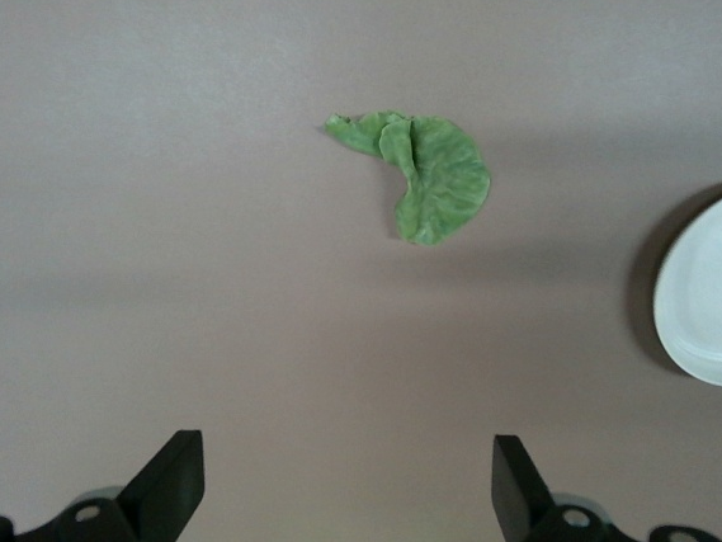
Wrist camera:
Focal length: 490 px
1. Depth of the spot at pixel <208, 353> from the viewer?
48.3 centimetres
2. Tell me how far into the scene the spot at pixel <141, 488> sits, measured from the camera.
11.9 centimetres
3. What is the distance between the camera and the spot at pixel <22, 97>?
41.4 centimetres
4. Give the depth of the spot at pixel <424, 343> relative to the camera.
47.4 centimetres
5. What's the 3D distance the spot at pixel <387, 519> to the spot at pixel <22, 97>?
53.6 centimetres
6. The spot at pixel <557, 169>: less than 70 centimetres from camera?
yes
